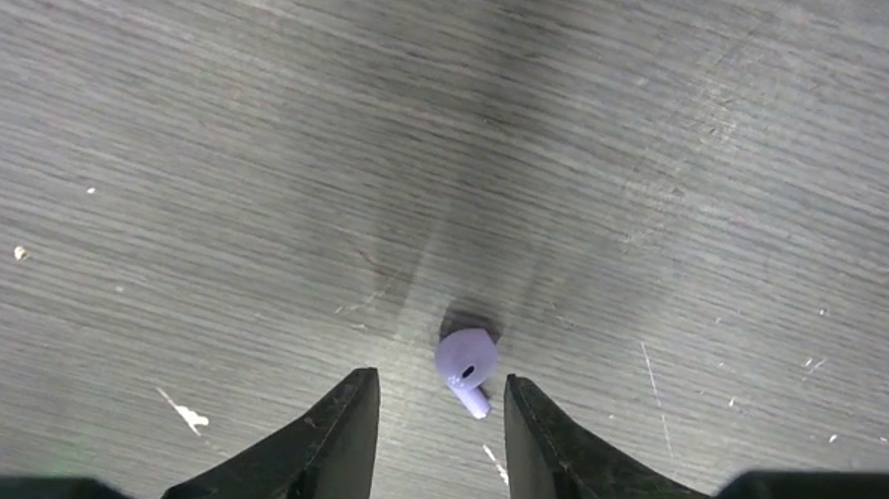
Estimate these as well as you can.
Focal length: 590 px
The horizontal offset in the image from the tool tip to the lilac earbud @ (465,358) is 0.7 cm to the right.
